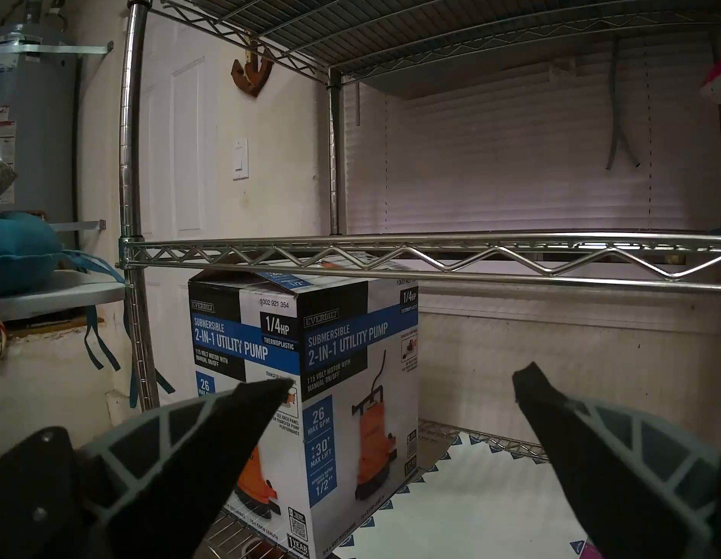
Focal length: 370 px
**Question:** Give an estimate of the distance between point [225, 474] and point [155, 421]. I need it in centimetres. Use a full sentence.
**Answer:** Between point [225, 474] and point [155, 421], the distance is 2.0 cm.

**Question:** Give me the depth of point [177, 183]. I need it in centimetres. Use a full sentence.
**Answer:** By my estimate, point [177, 183] is 136.0 cm from the camera.

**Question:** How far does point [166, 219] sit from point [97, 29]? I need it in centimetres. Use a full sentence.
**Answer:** Point [97, 29] and point [166, 219] sit about 127.8 cm from each other.

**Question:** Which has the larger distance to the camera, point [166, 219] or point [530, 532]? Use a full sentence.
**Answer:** Given point [166, 219] and point [530, 532], the farther one from the lens is point [166, 219].

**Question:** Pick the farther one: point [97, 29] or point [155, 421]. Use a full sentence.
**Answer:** Looking at point [97, 29] and point [155, 421], the one further back is point [97, 29].

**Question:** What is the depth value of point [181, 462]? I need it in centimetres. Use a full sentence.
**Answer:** From the lens, point [181, 462] is about 7.1 cm away.

